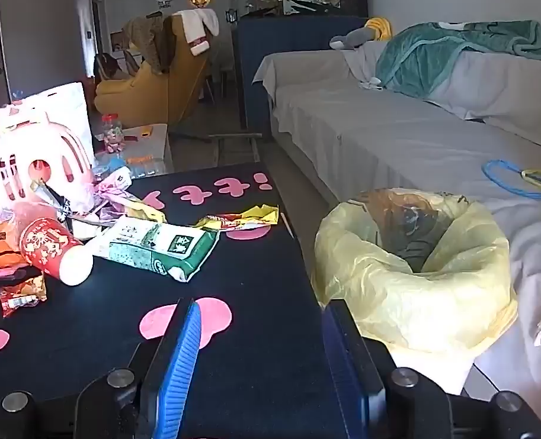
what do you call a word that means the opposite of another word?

an antonym

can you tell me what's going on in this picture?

a two-fingered gripper is over a dark table with pink patches and some colourful packages on it, with a bin lined with a pale yellow bag and a covered couch to the right.

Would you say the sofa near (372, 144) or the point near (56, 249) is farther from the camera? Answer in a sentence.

That's the sofa.

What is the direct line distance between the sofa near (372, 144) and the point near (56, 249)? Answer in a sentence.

I get 91.7 cm.

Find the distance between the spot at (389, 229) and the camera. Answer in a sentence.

I'd say 48.3 cm.

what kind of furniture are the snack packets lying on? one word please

table

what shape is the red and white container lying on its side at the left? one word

cylindrical

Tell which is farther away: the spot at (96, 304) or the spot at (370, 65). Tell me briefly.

Farther: the spot at (370, 65)

